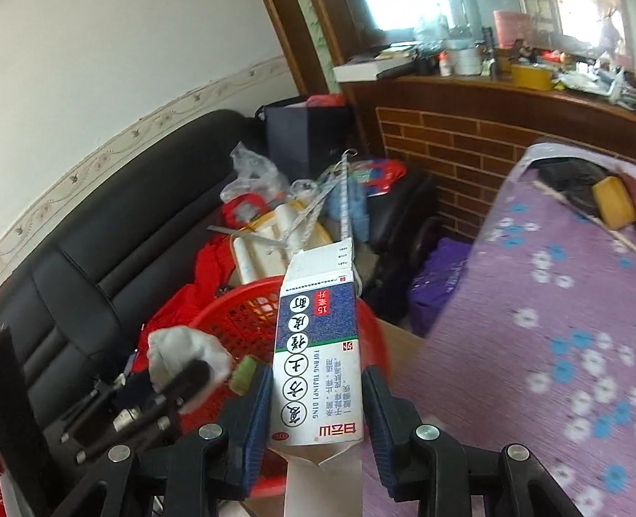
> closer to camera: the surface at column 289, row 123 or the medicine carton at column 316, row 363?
the medicine carton at column 316, row 363
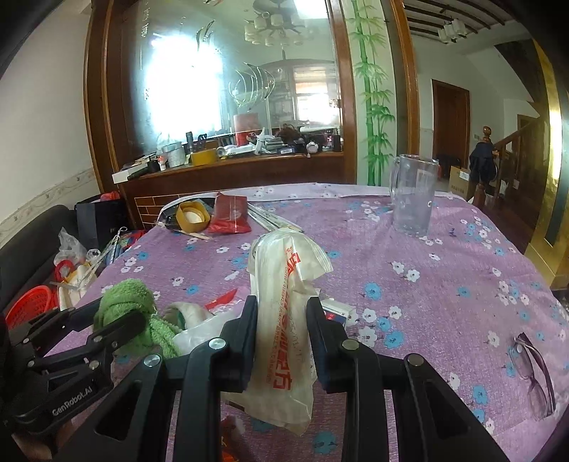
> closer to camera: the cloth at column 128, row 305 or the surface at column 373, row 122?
the cloth at column 128, row 305
